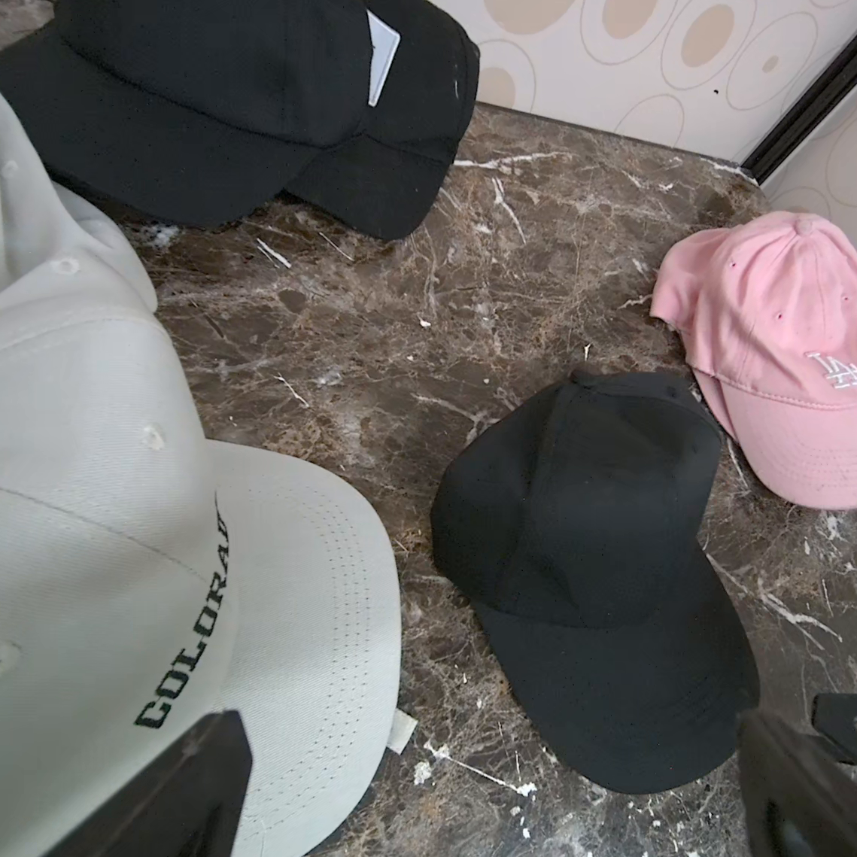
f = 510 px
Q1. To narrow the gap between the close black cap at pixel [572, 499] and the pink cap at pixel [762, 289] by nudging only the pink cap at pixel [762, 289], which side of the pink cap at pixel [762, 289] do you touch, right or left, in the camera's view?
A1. right

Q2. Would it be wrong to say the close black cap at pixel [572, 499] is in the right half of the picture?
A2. no

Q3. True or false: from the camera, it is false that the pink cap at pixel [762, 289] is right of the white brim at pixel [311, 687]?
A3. false

